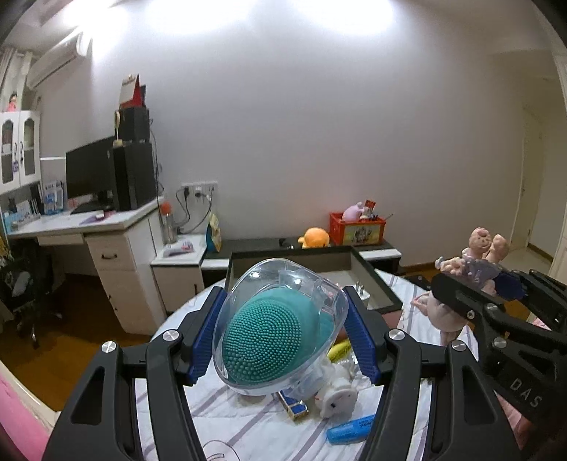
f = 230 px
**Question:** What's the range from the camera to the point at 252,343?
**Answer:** I'd estimate 8.3 centimeters.

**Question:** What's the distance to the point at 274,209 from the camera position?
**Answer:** The camera is 144.4 centimeters from the point at 274,209.

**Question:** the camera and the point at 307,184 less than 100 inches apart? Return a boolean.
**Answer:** True

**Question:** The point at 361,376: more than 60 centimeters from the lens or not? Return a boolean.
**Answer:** False

